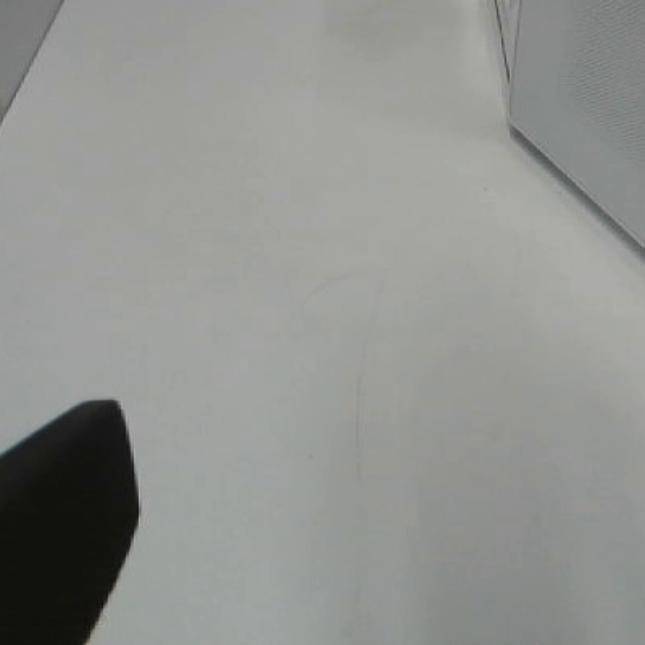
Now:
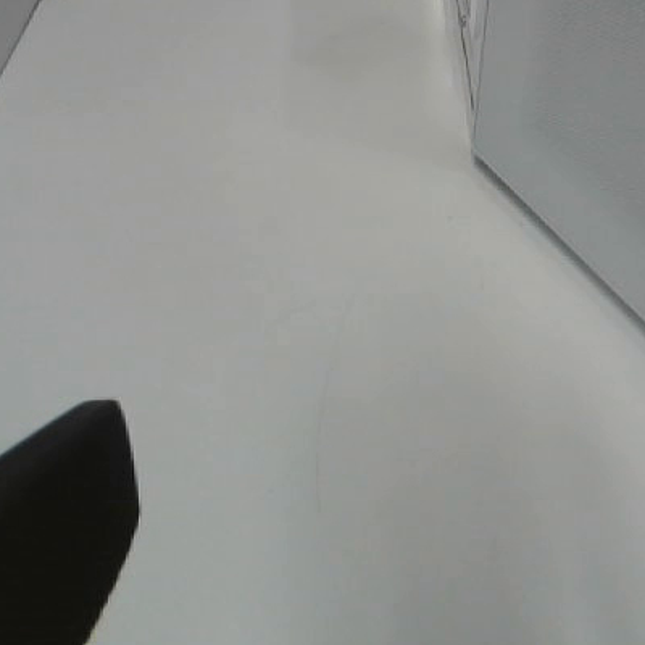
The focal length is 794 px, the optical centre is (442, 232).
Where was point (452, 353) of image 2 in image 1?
[491, 327]
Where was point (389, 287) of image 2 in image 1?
[426, 261]
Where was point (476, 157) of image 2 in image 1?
[512, 127]
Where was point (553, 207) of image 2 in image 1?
[593, 179]
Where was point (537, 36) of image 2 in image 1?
[577, 2]
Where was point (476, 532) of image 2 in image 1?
[518, 505]
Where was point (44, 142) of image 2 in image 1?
[81, 119]
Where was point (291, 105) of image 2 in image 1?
[324, 80]
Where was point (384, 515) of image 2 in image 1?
[426, 487]
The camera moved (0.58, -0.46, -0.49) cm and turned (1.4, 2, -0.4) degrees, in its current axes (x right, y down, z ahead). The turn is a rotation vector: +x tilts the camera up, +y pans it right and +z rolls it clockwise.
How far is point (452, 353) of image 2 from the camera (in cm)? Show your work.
Same point in image 1: (491, 327)
Lens distortion: small
Without the rotation = (491, 327) rotated by (-1.4, -2, 0.4) degrees = (463, 347)
Disparity in x = 463 - 452 = 11 px
Pixels from centre = 463 - 442 = 21 px
Depth = (focal length × move right - pixels from centre × move ahead) / disparity = (794 × 0.58 - 21 × (-0.49)) / 11 = (460.52 - (-10.29)) / 11 = 470.81 / 11 = 42.8 cm
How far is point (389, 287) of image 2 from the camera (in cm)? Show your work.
Same point in image 1: (426, 261)
Lens distortion: small
Without the rotation = (426, 261) rotated by (-1.4, -2, 0.4) degrees = (398, 280)
Disparity in x = 398 - 389 = 9 px, too small to triangulate
Depth ≈ 46.7 cm
